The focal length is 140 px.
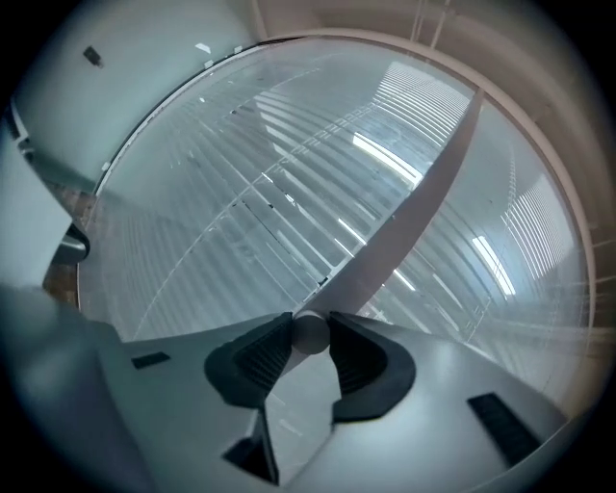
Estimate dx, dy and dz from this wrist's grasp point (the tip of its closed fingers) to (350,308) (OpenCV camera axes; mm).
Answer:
(41, -1, 2)

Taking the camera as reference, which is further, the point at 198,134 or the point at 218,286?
the point at 198,134

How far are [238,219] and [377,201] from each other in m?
0.177

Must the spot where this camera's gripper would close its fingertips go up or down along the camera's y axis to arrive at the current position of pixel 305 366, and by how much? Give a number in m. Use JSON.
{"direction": "down", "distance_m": 0.075}

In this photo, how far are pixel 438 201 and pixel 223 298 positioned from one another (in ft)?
0.873

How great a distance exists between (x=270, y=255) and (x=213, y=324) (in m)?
0.119

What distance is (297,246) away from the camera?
16.2 centimetres

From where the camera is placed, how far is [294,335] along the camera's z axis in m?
0.101

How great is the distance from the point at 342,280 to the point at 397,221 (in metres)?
0.074

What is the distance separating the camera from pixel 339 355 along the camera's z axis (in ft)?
0.279

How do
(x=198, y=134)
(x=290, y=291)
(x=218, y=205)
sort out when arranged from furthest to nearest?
(x=198, y=134) → (x=218, y=205) → (x=290, y=291)

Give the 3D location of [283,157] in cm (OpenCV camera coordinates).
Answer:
(-3.7, -12.6, 19.3)

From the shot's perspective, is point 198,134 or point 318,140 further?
point 198,134

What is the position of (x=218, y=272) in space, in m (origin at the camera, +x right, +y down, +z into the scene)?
(-0.115, 0.038, 0.165)

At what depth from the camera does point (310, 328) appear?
0.331 ft

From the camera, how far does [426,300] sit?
0.419ft

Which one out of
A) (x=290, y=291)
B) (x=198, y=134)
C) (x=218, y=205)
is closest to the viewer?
(x=290, y=291)

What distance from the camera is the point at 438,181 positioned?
124mm

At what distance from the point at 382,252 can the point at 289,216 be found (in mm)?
110

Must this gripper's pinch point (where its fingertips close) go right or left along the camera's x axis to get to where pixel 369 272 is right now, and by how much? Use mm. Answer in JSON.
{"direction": "right", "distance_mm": 57}

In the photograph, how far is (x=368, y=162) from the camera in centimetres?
17.5

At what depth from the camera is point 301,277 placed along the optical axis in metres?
0.153

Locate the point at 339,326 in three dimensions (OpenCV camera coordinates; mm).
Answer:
(21, 57, 90)

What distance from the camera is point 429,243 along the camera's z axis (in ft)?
0.461

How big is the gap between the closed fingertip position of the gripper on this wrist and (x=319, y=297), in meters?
0.019
